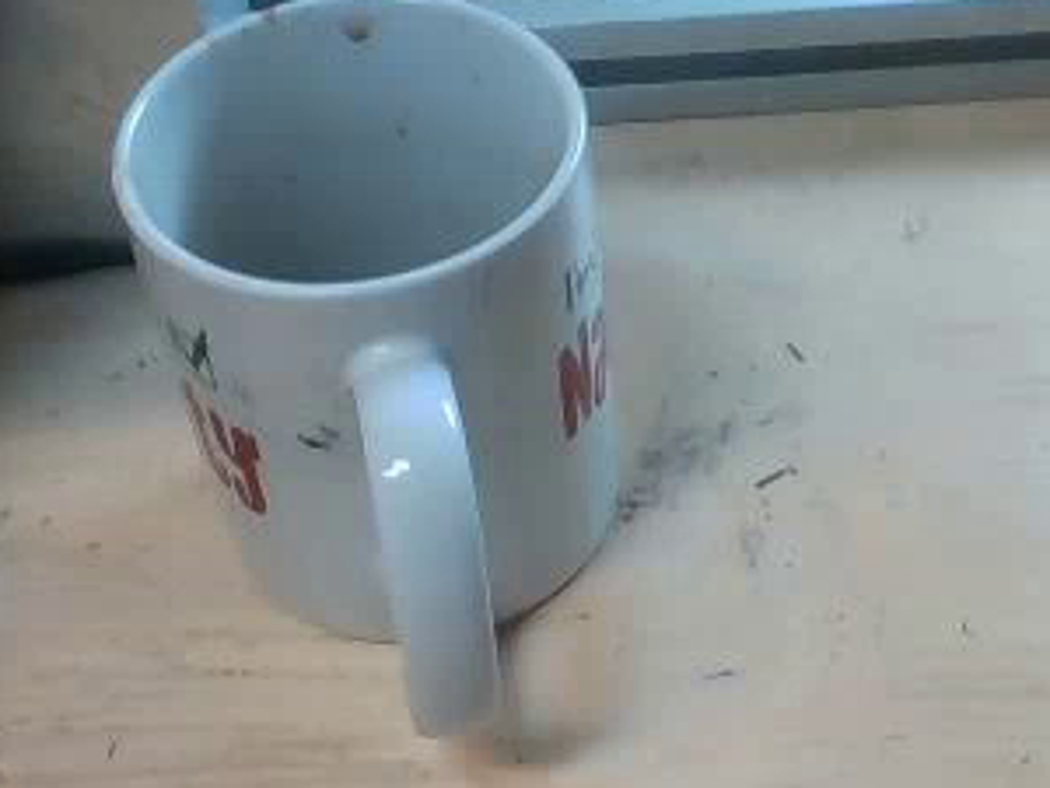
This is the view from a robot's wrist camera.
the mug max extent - 12.4 cm
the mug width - 7.9 cm
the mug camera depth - 35.8 cm
